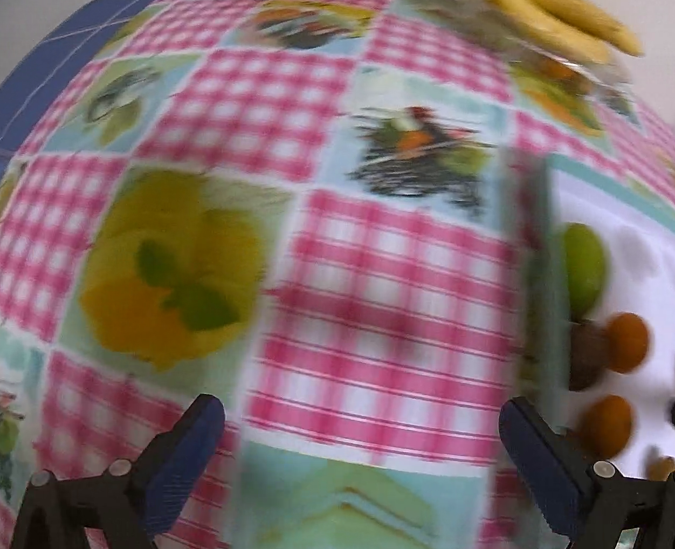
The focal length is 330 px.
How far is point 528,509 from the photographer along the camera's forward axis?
10.8 cm

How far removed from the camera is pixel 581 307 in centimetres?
13.5

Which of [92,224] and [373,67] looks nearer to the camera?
[92,224]

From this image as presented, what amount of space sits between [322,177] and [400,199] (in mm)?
44

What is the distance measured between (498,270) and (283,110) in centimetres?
16.2

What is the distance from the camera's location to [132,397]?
5.04 inches

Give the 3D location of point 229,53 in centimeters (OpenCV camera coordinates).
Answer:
(-8.8, -17.8, 21.3)

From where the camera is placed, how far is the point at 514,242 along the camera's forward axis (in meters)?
0.17

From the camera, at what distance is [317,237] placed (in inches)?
6.40

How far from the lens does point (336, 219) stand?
6.57 inches

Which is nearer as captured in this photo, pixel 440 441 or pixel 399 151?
pixel 440 441

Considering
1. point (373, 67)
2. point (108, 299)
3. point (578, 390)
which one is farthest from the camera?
point (373, 67)

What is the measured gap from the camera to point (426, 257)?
16.3cm

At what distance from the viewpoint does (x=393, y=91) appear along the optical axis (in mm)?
204

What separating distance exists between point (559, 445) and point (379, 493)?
87 millimetres

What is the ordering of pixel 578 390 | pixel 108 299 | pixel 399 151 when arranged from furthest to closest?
pixel 399 151, pixel 108 299, pixel 578 390

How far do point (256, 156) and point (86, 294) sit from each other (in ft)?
0.41

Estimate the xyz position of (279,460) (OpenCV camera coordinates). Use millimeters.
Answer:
(-26, 79, 124)

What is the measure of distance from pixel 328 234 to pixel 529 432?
0.407ft

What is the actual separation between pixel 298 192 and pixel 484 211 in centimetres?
10.5

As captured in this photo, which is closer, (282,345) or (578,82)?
(282,345)

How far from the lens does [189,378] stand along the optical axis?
13.4cm

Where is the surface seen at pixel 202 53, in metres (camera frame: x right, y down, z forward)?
(-0.114, -0.184, 0.214)
